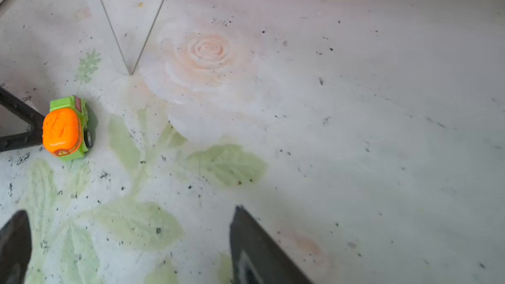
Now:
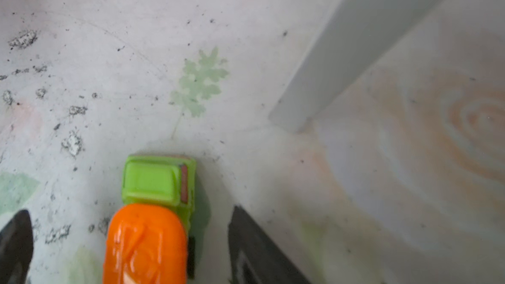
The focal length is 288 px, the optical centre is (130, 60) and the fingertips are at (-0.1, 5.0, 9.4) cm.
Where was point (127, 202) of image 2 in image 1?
[51, 114]
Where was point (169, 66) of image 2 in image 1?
[72, 64]
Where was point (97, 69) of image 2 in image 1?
[34, 76]
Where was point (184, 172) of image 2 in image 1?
[78, 99]
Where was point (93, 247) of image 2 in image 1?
[42, 156]
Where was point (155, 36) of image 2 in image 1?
[63, 52]
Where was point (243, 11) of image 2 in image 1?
[105, 29]
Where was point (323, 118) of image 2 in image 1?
[142, 65]
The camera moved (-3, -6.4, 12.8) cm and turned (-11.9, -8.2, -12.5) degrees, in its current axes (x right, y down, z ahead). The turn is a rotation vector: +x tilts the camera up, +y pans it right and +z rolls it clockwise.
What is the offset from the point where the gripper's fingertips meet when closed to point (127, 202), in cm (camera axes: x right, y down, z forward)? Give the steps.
Same point in image 1: (51, 114)
Lens distortion: small
Corrected for the turn = (51, 114) rotated by (11.9, 8.2, 12.5) degrees = (91, 40)
Shift in y = 40 - 202 = -162 px
Pixels from centre = 40 - 60 = -20 px
Depth = (focal length * move down - pixels from centre * move ahead) / shift = (288 * (-6.4) - (-20) * 12.8) / (-162) = (-1843.2 - (-256)) / (-162) = -1587.2 / (-162) = 9.8 cm
Right of the camera ~ -0.1 cm
Down from the camera ~ 4.5 cm
From the fingertips = (right, down, depth) - fingertips = (-0.1, 4.5, 9.8) - (-0.1, 5.0, 9.4) = (0.0, -0.5, 0.4) cm
Between the fingers? maybe
